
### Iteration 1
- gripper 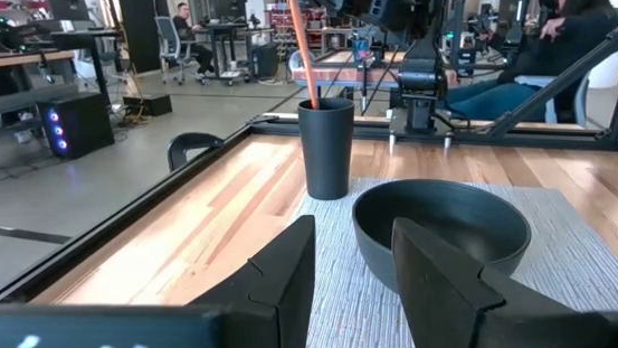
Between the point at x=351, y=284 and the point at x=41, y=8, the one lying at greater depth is the point at x=41, y=8.
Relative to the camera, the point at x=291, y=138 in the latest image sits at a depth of 800 millimetres.

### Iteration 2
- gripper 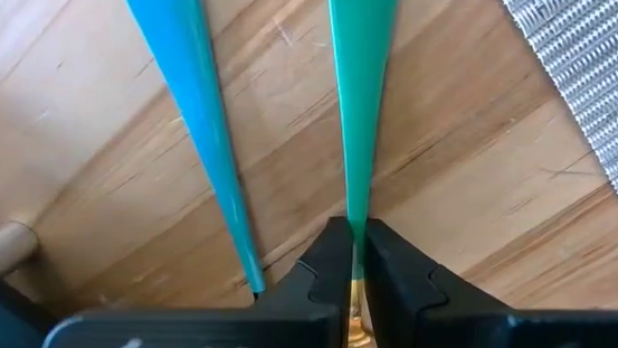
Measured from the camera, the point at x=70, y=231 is 127 millimetres away.
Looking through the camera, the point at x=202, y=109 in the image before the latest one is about 4873 millimetres away.

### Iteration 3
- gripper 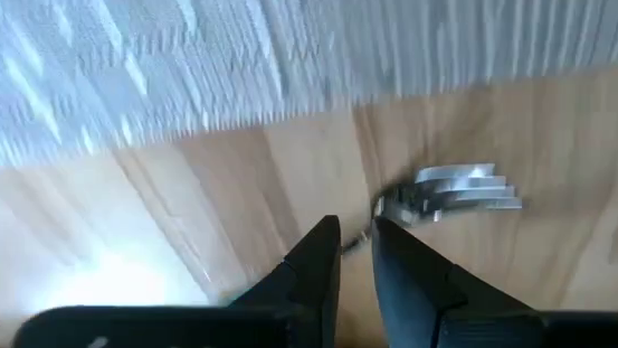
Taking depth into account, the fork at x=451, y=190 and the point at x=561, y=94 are 54 millimetres apart.
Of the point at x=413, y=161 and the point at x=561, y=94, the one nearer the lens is the point at x=561, y=94.
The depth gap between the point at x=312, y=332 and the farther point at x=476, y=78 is 76 millimetres.
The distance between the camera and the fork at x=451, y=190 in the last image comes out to 153 millimetres.
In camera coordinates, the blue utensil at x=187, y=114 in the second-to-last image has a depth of 107 millimetres.
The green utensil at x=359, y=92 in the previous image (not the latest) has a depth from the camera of 102 millimetres.
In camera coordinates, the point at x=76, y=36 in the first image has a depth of 3445 millimetres.
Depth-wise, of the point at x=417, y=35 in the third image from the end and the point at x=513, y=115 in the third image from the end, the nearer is the point at x=417, y=35 in the third image from the end.
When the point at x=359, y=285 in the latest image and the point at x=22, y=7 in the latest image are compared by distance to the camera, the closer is the point at x=22, y=7 in the latest image.
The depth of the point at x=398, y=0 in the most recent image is 112 millimetres.
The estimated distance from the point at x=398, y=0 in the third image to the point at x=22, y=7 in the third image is 132 millimetres.
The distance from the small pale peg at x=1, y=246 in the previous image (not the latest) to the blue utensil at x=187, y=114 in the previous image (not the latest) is 76 millimetres.
